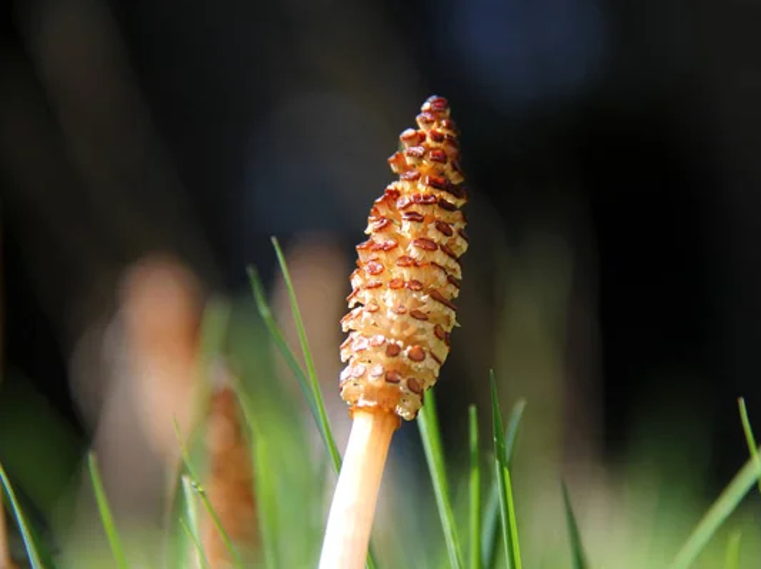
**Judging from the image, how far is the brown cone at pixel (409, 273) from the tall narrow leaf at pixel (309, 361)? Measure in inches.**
0.7 in

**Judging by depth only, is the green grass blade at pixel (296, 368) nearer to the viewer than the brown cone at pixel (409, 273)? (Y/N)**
N

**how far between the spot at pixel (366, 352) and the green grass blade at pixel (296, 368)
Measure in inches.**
1.0 in

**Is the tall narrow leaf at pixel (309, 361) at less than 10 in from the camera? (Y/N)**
Y

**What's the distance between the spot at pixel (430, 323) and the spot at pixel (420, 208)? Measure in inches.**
0.4 in

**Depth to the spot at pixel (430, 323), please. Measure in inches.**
4.8 in

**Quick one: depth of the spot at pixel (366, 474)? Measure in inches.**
4.9 in

